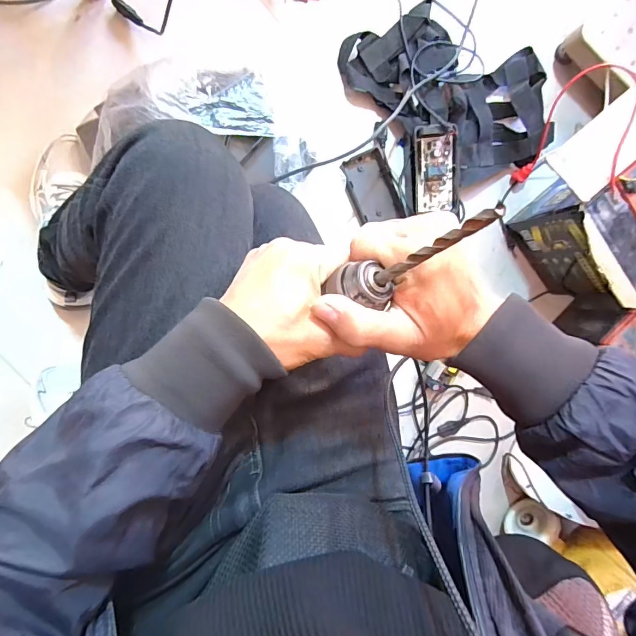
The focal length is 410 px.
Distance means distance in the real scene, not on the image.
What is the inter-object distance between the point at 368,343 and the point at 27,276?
2.462 ft

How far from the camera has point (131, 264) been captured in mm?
307

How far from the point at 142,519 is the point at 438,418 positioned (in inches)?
28.53

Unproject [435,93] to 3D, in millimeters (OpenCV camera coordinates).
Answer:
(221, -426, 773)

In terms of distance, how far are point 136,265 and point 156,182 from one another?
65 millimetres

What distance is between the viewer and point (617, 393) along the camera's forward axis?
257mm

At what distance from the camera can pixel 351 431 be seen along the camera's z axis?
391 millimetres

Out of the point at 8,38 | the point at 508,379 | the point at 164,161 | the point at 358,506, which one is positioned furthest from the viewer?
the point at 8,38

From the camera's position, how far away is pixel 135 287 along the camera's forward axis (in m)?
0.308

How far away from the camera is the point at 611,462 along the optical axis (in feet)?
0.854

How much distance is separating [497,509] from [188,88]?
101.8 centimetres

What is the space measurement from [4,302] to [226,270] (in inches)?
25.15

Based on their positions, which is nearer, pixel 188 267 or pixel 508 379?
pixel 508 379

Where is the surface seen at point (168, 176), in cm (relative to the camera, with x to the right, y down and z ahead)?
(-11.4, -10.8, 30.8)

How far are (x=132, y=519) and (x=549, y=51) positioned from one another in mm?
1056

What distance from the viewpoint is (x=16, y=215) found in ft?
2.368

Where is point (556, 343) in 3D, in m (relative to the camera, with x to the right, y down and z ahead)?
(0.160, 0.017, 0.280)

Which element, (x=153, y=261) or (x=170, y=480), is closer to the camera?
(x=170, y=480)

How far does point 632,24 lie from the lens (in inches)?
29.92

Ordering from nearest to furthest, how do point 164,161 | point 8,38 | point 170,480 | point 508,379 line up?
point 170,480 < point 508,379 < point 164,161 < point 8,38

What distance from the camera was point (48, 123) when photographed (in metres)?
0.711

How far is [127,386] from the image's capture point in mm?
244
